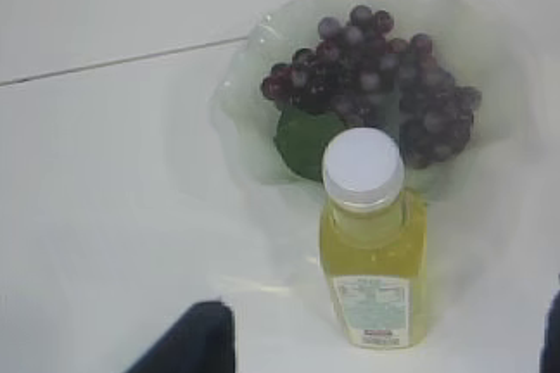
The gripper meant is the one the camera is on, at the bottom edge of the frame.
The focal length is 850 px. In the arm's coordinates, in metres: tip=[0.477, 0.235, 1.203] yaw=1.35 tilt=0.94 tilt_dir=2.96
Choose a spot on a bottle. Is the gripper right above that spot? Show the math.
Bottle: pixel (372, 252)
Going straight down, the gripper lands: below the image
Offset right in the image ~ -0.022 m
Offset up in the image ~ 0.156 m
Image right, in the arm's axes = (cos(yaw), sin(yaw)) = (cos(1.35), sin(1.35)) = (0.219, 0.976)
Image up, in the arm's axes = (-sin(yaw), cos(yaw)) = (-0.976, 0.219)
Move = offset right * image right + offset up * image up = -0.022 * (0.219, 0.976) + 0.156 * (-0.976, 0.219) = (-0.157, 0.013) m
New position = tip + move = (0.477, 0.235) + (-0.157, 0.013) = (0.320, 0.248) m
Distance to move = sqrt((-0.157)**2 + 0.013**2) = 0.158 m
Lined up (within 0.02 m)? 0.158 >= 0.02, so no
